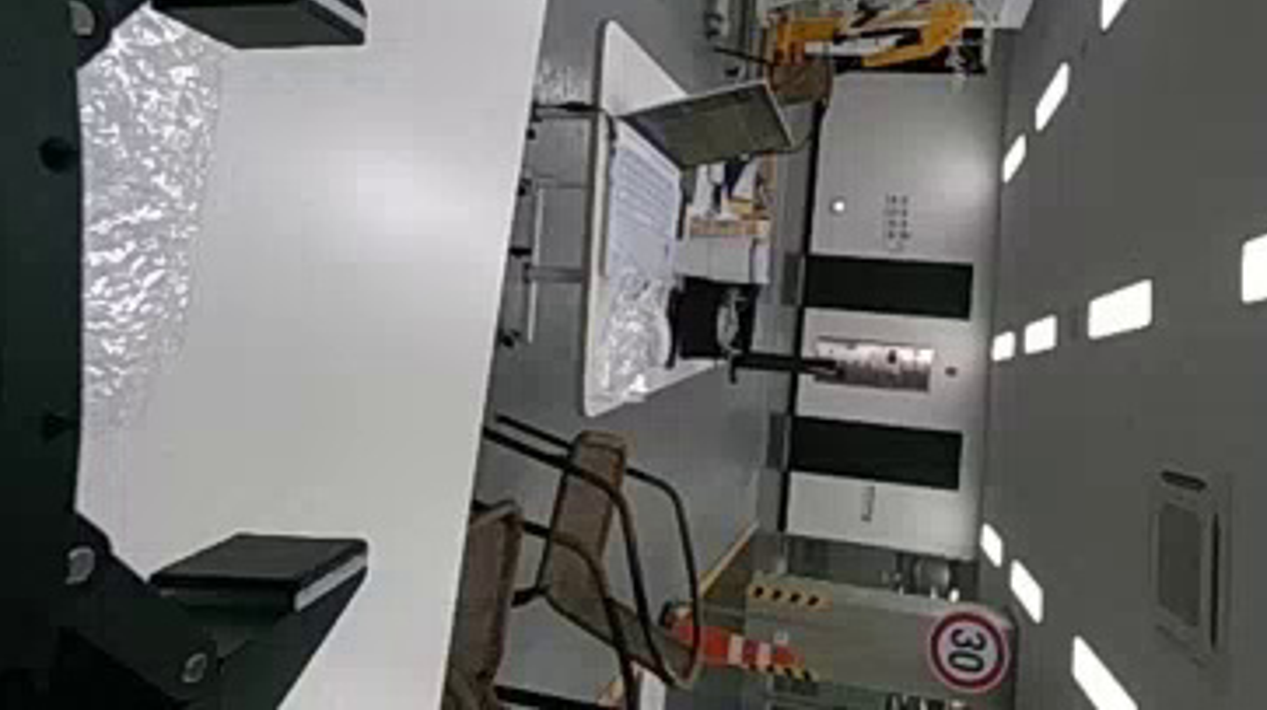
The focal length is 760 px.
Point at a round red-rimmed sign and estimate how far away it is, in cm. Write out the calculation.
Position in the image: (967, 641)
Endpoints: (929, 654), (1009, 654)
Span in pixels = 1009 - 929 = 80 px
Physical span ~ 45.6 cm
Distance from the camera = focal length * physical span / span in pixels = 760 * 45.6 / 80 = 433.2 cm
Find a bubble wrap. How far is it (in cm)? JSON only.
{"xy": [148, 85], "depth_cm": 32.6}
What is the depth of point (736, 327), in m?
1.62
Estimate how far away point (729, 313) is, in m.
1.59
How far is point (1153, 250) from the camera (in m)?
4.61
